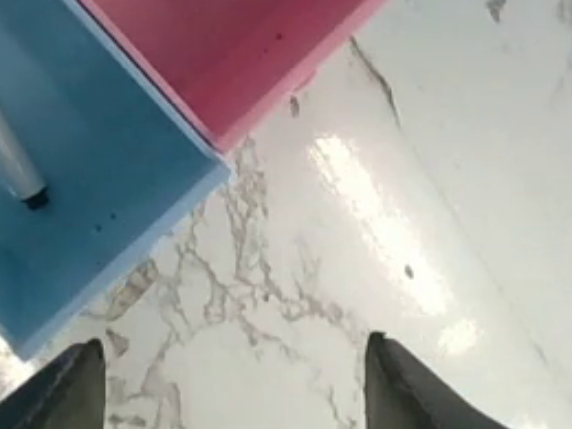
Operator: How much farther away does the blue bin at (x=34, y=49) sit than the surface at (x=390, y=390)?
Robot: 15.3 centimeters
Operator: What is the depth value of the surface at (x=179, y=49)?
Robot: 28.9 centimeters
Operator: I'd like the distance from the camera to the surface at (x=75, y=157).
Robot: 28.4 centimeters
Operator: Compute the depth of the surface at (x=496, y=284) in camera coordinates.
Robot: 34.6 centimeters
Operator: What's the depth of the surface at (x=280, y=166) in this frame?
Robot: 31.1 centimeters
